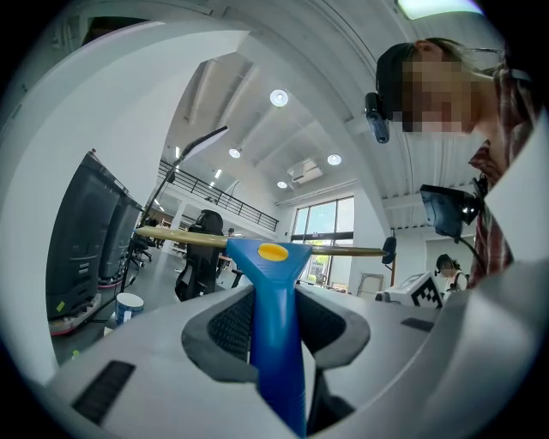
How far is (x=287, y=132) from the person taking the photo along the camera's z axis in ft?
15.12

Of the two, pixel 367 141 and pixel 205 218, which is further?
pixel 367 141

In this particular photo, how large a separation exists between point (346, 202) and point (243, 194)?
5.08 metres

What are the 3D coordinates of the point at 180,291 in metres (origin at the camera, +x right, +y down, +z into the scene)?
(-0.788, 0.612, 0.884)

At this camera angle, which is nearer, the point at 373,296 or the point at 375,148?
the point at 375,148

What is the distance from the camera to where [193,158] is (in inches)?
221.14

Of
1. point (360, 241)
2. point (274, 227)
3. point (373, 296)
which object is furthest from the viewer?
point (274, 227)

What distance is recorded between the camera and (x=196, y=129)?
5.25 meters

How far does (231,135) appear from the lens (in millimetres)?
5511

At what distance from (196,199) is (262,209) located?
3.49 metres

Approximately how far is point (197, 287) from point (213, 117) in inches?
273.58

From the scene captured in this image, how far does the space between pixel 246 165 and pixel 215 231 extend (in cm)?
652.1

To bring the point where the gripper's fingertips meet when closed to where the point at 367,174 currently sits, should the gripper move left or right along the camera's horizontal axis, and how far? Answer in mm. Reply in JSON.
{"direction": "right", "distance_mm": 1404}

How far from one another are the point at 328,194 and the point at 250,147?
4423 millimetres

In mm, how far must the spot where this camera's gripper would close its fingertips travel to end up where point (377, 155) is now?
2339

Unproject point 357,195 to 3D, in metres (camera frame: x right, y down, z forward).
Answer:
(3.433, -1.008, 4.640)

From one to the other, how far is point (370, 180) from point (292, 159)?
4699 millimetres

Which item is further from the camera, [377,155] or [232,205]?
[232,205]

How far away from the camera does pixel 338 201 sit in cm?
556.1

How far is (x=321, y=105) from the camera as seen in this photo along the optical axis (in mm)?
1005

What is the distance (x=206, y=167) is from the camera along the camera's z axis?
610.9 centimetres

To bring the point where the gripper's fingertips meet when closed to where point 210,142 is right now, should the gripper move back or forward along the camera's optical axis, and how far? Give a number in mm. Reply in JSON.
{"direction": "forward", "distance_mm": 866}

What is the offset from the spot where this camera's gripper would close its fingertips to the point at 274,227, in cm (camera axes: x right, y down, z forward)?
(12.9, 36.7, 758.7)

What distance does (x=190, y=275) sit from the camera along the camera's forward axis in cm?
93.8

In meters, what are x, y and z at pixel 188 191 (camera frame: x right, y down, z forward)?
(-3.721, -1.287, 5.039)

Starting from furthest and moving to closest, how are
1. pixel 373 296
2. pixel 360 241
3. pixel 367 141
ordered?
pixel 360 241 → pixel 373 296 → pixel 367 141

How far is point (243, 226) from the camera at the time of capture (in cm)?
635.5
